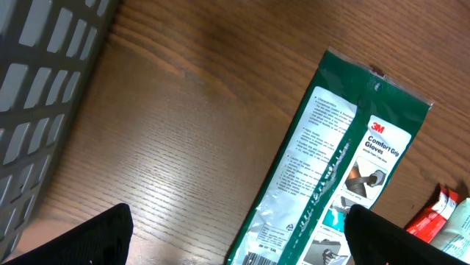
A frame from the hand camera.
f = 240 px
**Measure how far the teal pack @ 360,117 is from the gripper's fingertips. No need to be exact.**
21 centimeters.

